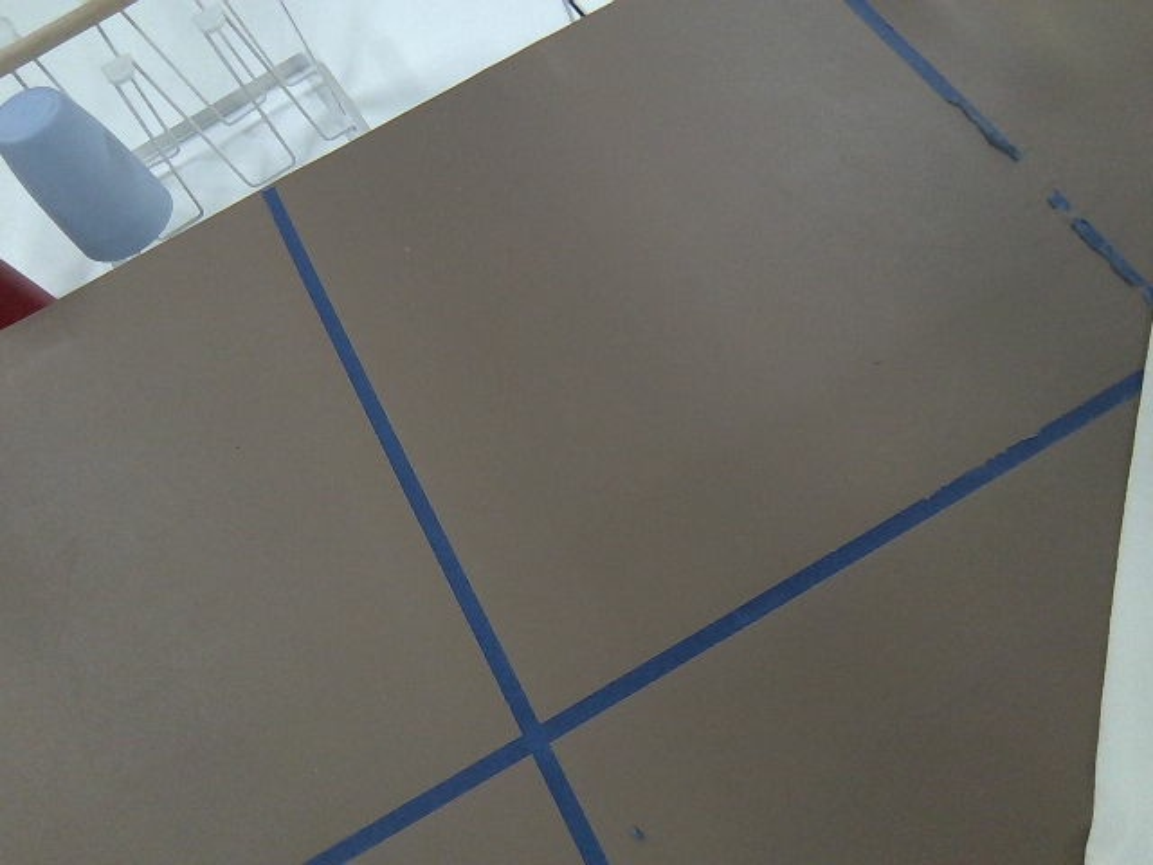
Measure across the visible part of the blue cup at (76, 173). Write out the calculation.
Actual span ≈ 7.3 cm
Edge pixels: (41, 208), (114, 136)
Span in pixels = √((114 − 41)² + (208 − 136)²) = 103 px
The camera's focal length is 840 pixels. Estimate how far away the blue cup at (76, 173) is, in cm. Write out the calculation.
Depth = focal length × actual span / span in pixels = 840 × 7.3 / 103 = 59.5 cm
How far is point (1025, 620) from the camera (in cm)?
40.4
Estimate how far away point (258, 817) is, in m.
0.422
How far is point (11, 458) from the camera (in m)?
0.519
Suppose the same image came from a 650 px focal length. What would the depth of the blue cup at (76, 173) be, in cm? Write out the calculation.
Depth = focal length × actual span / span in pixels = 650 × 7.3 / 103 = 46.1 cm
